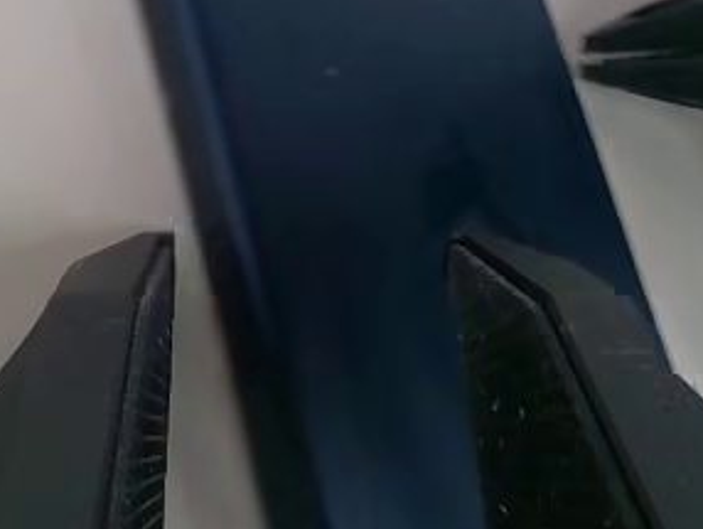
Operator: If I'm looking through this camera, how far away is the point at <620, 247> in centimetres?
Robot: 18.2 cm.
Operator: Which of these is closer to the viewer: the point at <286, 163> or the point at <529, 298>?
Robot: The point at <529, 298>.
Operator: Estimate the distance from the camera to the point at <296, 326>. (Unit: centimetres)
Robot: 11.0 cm.
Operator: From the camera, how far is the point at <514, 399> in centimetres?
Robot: 9.1 cm.
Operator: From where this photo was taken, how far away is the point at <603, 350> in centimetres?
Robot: 7.8 cm.
